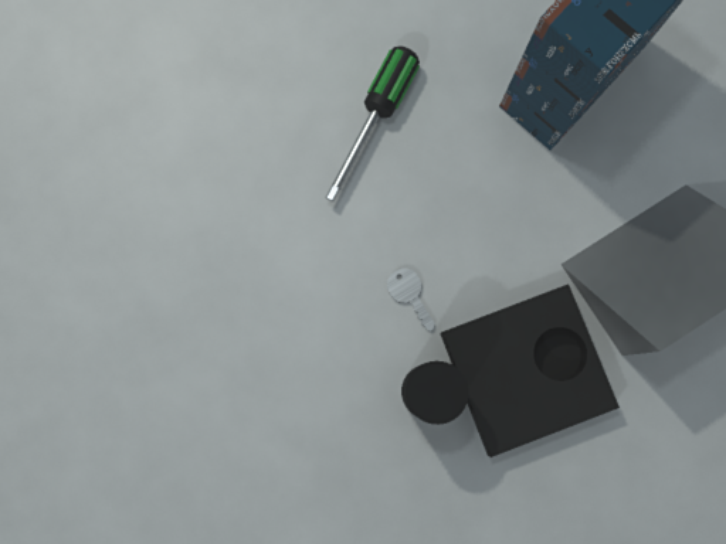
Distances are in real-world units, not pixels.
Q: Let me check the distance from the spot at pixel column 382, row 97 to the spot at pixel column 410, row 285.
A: around 13.3 cm
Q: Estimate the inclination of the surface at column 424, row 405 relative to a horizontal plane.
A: around 0 degrees
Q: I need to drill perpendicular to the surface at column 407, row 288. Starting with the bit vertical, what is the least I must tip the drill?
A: around 0 degrees
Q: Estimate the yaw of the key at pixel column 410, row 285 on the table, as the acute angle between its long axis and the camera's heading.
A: around 28 degrees
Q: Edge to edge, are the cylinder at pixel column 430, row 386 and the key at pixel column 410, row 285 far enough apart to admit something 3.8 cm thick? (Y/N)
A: N
